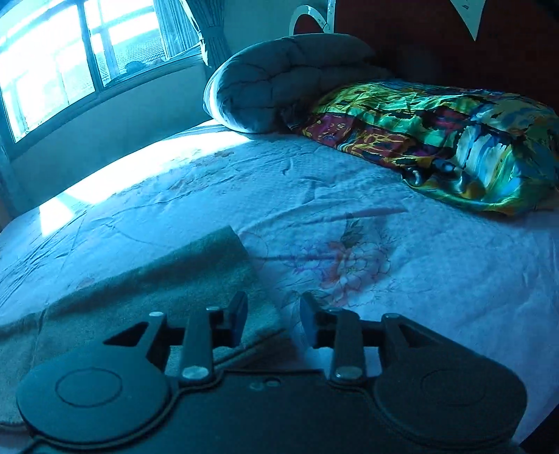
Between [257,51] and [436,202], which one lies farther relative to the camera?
[257,51]

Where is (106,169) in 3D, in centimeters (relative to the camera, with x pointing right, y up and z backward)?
(-72.1, 29.5, -92.6)

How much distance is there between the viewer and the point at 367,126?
416mm

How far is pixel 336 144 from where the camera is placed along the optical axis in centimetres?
44.7

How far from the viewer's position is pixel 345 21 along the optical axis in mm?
739

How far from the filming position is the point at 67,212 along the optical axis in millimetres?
587

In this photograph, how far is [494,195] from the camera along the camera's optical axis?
0.221 m

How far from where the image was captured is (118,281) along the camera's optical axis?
9.36 inches

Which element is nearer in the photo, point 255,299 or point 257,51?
point 255,299

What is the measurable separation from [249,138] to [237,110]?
0.273ft

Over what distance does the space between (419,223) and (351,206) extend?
8.1 centimetres

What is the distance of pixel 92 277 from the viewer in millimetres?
279

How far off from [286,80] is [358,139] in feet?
1.132

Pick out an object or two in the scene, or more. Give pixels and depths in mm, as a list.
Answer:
- pants [196, 279]: 230 mm
- bright patterned pillow [454, 139]: 279 mm
- rolled grey duvet [279, 80]: 620 mm

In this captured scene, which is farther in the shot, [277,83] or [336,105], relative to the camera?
[277,83]

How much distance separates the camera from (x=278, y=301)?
0.665 ft

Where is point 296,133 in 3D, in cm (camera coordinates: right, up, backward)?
(5.4, 24.9, -58.5)

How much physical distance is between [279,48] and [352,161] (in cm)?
44.4
